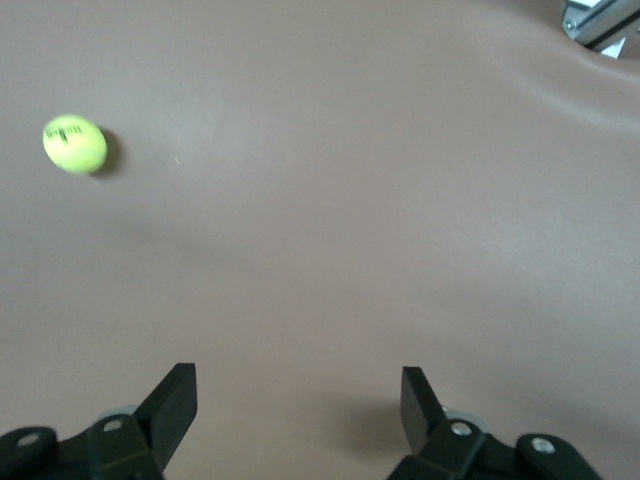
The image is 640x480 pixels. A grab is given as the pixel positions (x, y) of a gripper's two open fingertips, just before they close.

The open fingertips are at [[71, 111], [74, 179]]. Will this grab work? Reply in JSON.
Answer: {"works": true}

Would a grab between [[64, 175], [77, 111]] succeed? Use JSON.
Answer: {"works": true}

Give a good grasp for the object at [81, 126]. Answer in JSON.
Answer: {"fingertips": [[73, 179], [85, 111]]}

